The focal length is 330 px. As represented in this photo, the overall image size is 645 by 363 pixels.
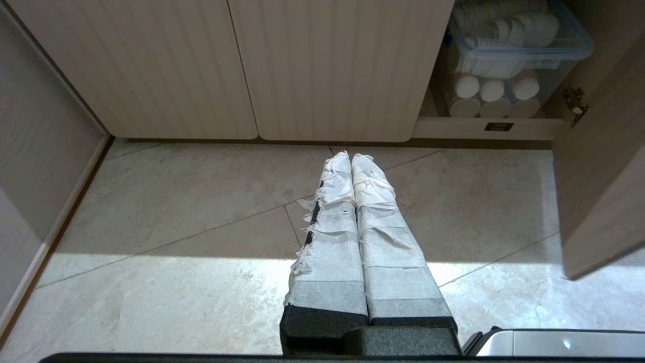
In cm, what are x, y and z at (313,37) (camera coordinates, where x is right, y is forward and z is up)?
(-2.1, 66.8, 30.3)

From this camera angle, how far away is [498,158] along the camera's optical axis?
37.75 inches

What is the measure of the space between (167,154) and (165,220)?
0.232m

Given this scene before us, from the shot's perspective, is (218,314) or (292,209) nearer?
(218,314)

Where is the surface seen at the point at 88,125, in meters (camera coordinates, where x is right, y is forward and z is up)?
(-0.656, 0.907, 0.168)

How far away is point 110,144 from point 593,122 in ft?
4.299

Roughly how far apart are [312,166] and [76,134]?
63.5cm

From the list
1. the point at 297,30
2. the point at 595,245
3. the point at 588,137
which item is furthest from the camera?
the point at 588,137

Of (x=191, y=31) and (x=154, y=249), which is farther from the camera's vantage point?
(x=154, y=249)

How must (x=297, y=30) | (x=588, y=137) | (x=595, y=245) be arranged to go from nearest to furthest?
(x=297, y=30)
(x=595, y=245)
(x=588, y=137)

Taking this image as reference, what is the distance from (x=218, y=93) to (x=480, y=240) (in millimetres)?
740

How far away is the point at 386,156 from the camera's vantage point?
0.967m

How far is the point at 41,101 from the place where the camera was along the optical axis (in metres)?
0.758

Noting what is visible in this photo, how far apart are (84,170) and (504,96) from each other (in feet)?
3.770

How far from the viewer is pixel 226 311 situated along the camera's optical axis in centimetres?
70.9

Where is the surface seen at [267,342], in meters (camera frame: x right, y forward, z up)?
(-0.116, 0.674, -0.323)

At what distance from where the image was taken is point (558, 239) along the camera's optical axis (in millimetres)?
808

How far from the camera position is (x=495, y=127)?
0.898 metres

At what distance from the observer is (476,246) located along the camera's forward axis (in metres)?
0.800

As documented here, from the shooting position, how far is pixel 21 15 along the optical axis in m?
0.642

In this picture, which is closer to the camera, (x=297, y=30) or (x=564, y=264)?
(x=297, y=30)

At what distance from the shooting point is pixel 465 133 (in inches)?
36.26

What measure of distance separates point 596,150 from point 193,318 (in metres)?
1.007
